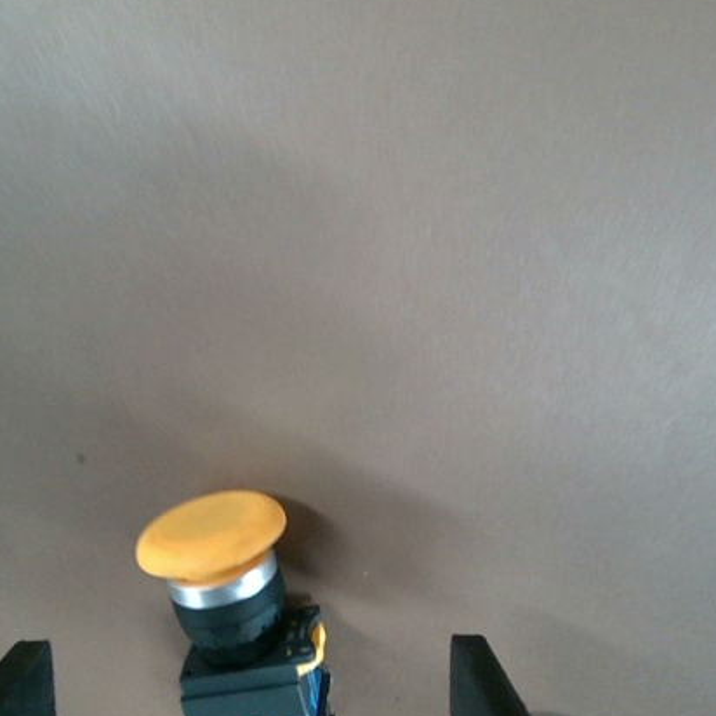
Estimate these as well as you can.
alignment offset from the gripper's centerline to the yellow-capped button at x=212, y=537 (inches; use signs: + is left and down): 0.4, -1.1
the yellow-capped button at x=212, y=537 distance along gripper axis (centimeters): 0.7
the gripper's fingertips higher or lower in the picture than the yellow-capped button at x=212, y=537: lower
